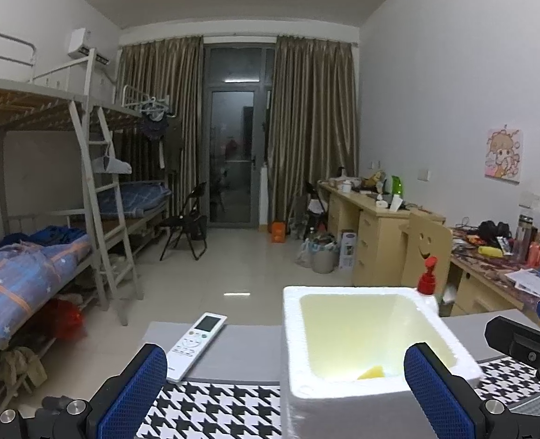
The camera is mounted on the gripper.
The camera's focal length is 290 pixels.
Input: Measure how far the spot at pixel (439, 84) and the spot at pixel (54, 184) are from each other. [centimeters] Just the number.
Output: 356.6
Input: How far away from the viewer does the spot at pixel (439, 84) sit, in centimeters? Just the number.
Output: 181.0
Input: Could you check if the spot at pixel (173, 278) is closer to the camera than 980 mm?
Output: No
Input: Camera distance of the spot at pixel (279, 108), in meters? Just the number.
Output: 3.579
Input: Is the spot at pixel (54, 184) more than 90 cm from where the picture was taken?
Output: Yes
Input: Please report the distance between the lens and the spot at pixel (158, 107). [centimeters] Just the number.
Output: 278.1
